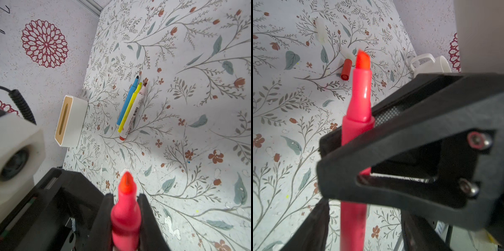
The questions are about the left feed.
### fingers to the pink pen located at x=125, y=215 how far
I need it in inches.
It's 1.3 in.

